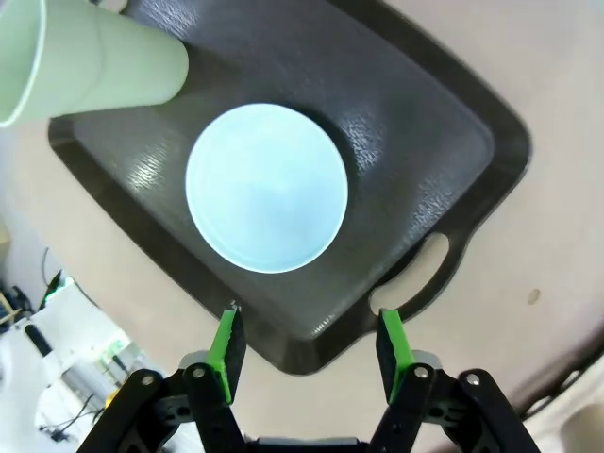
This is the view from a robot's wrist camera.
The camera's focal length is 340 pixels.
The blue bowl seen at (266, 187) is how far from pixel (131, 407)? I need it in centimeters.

Approximately 17.1 cm.

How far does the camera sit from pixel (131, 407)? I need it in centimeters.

Roughly 8.4 cm.

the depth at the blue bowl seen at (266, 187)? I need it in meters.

Approximately 0.231 m.

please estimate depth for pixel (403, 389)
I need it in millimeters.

It's about 93 mm away.

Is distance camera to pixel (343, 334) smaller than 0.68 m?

Yes.

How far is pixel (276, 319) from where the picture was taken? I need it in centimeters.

31.5 cm, roughly.

